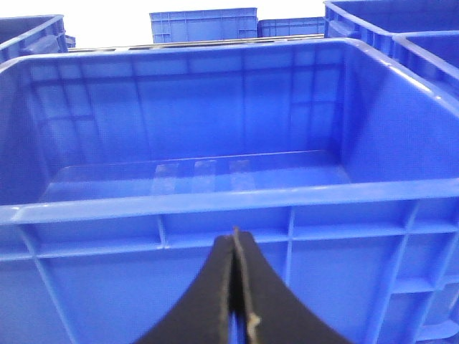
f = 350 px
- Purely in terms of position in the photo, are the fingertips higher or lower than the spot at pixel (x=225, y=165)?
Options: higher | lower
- lower
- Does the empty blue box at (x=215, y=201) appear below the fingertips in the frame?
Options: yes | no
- no
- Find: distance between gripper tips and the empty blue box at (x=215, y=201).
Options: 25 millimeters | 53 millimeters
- 53 millimeters
